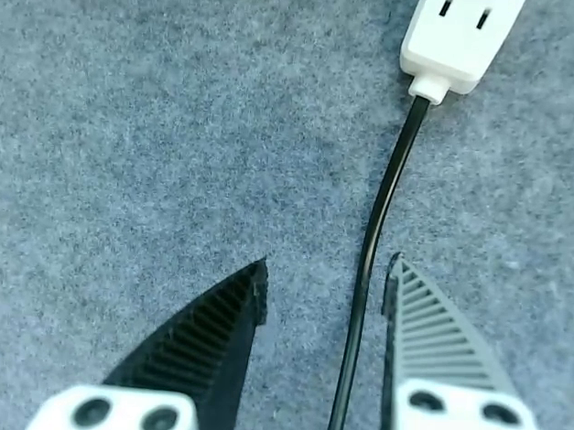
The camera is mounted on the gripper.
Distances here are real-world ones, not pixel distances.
range the spot at (x=211, y=230) to the spot at (x=201, y=234) = 0.5 cm
range the spot at (x=81, y=245) to the spot at (x=522, y=80) = 21.2 cm
range the spot at (x=236, y=299) to the spot at (x=365, y=36) = 12.9 cm
camera proximity the spot at (x=201, y=234) vs the spot at (x=522, y=80) = The spot at (x=522, y=80)
